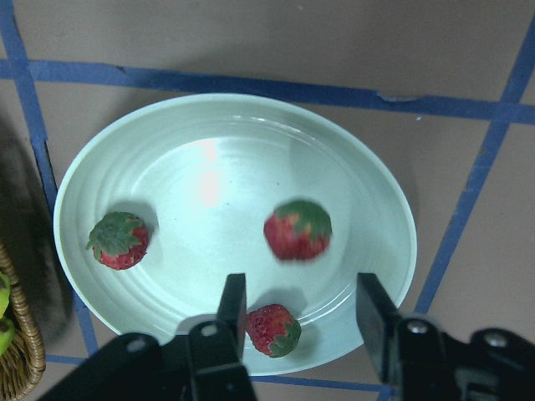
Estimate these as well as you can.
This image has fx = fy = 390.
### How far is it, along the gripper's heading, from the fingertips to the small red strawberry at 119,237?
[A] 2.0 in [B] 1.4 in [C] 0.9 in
A

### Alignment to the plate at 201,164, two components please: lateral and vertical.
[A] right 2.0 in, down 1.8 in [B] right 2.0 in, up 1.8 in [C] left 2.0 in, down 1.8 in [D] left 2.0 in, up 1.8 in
D

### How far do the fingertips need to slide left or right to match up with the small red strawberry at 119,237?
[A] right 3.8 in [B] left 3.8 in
B

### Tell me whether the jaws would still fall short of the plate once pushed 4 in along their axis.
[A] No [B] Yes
A

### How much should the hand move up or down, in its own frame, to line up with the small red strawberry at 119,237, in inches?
Up 0.3 in.

